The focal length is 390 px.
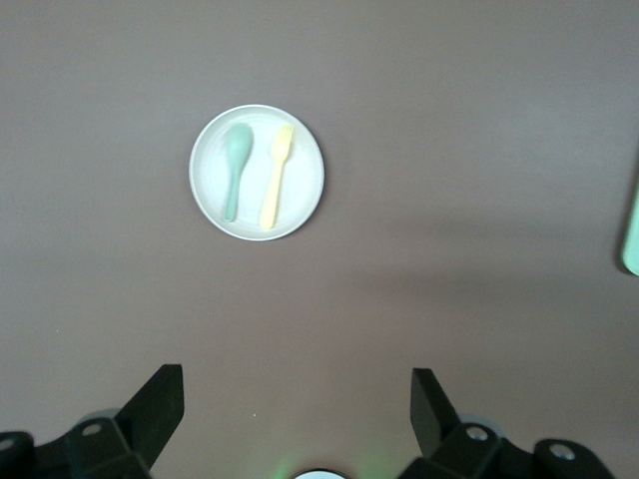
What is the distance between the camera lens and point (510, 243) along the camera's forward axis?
0.592 m

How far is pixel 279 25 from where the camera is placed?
0.553 metres

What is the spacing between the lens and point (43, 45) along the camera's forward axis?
1.894 ft

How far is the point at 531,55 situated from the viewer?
1.770ft

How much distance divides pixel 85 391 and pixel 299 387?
38.5cm

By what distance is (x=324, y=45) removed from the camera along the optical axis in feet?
1.819

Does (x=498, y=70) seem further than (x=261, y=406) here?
No

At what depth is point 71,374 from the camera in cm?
68.1

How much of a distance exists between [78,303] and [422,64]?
67.3 cm

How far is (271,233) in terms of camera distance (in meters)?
0.604

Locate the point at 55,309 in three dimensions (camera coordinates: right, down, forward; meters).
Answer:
(-0.459, 0.114, 0.659)

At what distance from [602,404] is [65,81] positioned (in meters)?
0.997

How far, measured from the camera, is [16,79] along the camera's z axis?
1.933 feet

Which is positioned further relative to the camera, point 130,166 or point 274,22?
point 130,166

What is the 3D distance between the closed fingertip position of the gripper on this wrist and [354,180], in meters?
0.457

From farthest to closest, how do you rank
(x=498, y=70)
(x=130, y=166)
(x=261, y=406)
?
(x=261, y=406)
(x=130, y=166)
(x=498, y=70)

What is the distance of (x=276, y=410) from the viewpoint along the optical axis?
670 mm

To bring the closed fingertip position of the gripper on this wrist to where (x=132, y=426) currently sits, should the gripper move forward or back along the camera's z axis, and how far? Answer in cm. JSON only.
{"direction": "back", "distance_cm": 5.0}

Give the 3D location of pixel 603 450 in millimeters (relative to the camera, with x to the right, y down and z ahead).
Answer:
(472, 348, 646)

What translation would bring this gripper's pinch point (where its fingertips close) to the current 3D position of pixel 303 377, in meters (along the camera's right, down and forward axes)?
(-0.023, 0.165, 0.490)

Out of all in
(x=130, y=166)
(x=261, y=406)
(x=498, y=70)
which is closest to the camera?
(x=498, y=70)

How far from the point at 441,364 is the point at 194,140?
1.752 ft

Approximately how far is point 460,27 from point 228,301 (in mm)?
540

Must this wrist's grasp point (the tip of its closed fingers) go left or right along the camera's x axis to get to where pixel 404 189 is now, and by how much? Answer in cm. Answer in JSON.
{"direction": "right", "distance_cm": 13.5}

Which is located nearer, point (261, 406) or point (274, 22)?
point (274, 22)

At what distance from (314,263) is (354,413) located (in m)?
0.272

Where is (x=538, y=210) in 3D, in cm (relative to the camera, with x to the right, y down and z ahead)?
(32.6, -5.1, 58.0)
